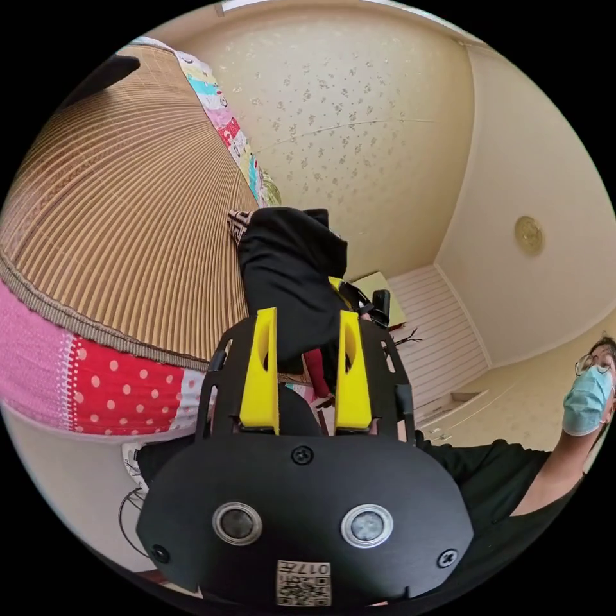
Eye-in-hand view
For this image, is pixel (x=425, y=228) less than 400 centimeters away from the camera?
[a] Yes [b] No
[a]
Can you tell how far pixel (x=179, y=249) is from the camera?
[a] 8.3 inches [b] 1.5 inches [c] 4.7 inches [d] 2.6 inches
[a]
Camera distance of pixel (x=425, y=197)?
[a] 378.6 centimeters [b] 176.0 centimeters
[b]
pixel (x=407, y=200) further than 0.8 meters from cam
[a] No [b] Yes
[b]
